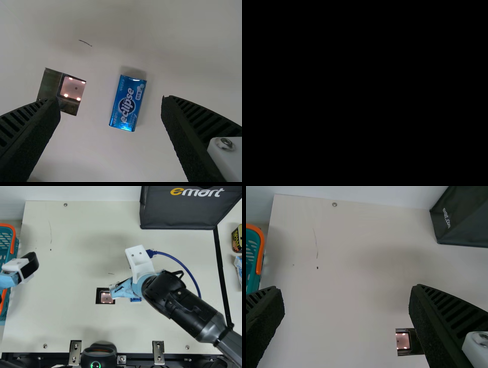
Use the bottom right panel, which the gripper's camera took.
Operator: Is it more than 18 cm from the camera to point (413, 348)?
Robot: yep
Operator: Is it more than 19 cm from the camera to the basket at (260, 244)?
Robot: yep
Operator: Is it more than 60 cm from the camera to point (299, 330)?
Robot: nope
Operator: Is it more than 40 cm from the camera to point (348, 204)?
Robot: yep
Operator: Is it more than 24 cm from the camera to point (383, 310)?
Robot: yep
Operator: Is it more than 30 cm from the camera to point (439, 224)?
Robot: yep
